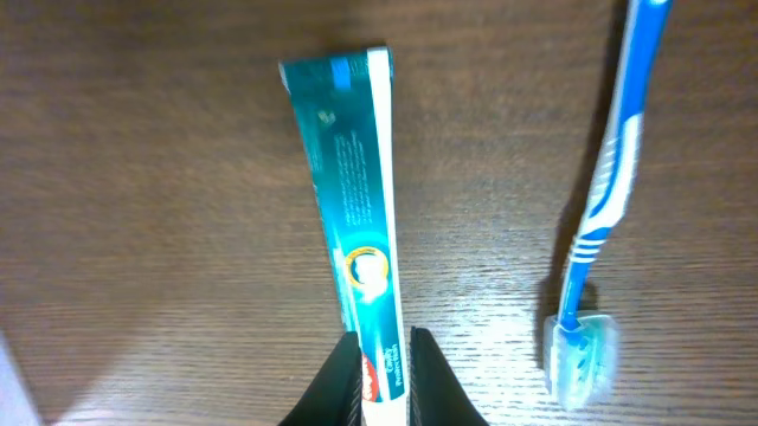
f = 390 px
Suppose a pointer is wrongly resting on the toothpaste tube at pixel 338,86 instead of the toothbrush at pixel 580,330. To fix it, should it slide right or left in the picture?
=> right
If someone behind the camera can't find the toothpaste tube at pixel 338,86, should I say check to the left or right of the toothbrush at pixel 580,330?
=> left
